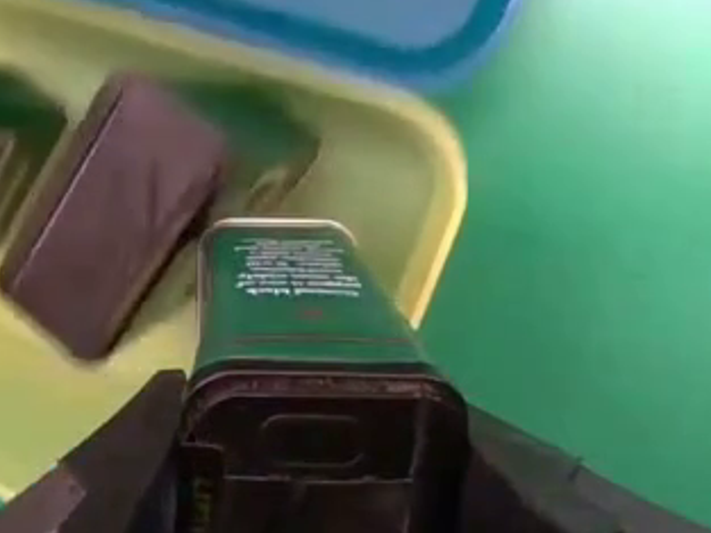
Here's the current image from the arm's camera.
**From where this photo was taken, how far away is the spot at pixel (550, 495)?**
7.2 cm.

**Can you estimate how far the spot at pixel (678, 159) is from the spot at pixel (396, 518)?**
15.7 cm.

**what is distance of the spot at pixel (546, 10) to the camera**
20.4 cm.

